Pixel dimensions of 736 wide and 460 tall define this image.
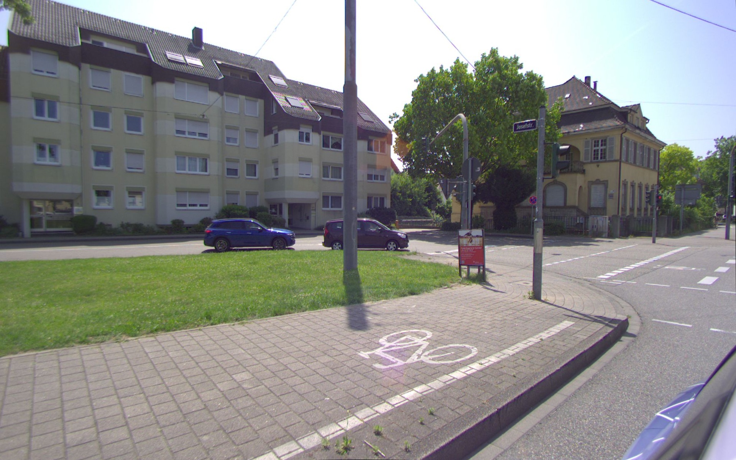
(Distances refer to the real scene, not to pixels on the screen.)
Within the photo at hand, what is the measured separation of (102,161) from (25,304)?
29.5m

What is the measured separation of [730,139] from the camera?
208 feet

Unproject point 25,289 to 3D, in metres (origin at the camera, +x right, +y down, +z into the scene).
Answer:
(-7.09, 1.30, 7.99)

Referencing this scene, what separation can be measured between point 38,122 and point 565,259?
101 feet

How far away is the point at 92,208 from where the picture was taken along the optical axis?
2698cm

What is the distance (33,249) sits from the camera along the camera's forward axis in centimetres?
1958

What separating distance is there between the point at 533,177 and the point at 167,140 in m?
28.2

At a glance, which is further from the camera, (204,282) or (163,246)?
(163,246)

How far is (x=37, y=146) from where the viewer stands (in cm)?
2430

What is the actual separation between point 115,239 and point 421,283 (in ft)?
79.7

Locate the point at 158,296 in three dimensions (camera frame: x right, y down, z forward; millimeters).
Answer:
(-3783, 1256, 7018)

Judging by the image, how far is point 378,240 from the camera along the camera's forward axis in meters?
19.0

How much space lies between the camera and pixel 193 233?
28.3 metres

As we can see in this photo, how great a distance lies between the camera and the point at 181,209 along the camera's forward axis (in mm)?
29490

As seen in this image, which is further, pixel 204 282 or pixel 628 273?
pixel 628 273

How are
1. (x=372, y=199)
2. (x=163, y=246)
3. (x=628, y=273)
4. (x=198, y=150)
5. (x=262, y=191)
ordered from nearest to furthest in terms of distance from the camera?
(x=628, y=273) → (x=163, y=246) → (x=198, y=150) → (x=262, y=191) → (x=372, y=199)

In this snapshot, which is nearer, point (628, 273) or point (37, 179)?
point (628, 273)

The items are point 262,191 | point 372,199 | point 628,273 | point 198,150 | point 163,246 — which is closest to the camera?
point 628,273

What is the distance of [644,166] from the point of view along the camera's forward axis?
36739 millimetres

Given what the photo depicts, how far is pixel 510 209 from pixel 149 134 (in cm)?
2895

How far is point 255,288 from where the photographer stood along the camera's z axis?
24.8ft

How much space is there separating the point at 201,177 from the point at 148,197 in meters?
4.05

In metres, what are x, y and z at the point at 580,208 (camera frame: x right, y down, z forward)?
(19.06, -1.47, 33.39)
